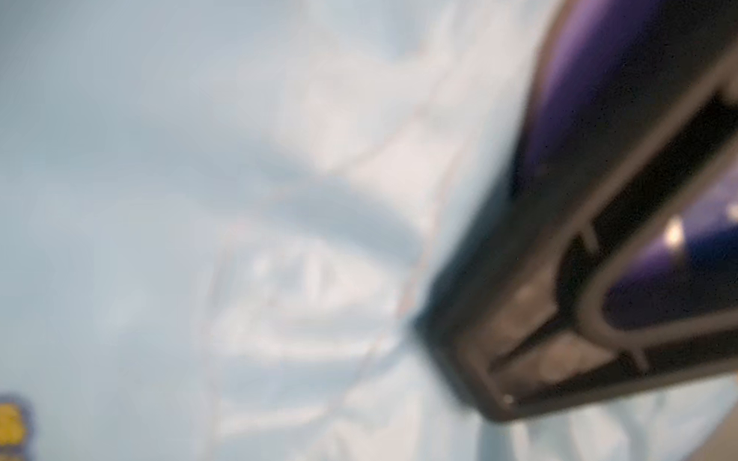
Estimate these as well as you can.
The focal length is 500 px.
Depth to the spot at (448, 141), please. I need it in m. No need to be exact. 0.06 metres.
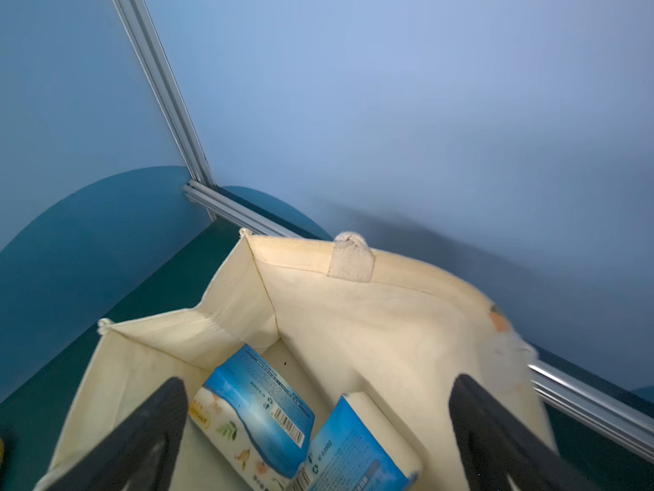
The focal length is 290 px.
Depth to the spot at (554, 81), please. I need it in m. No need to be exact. 0.24 metres.
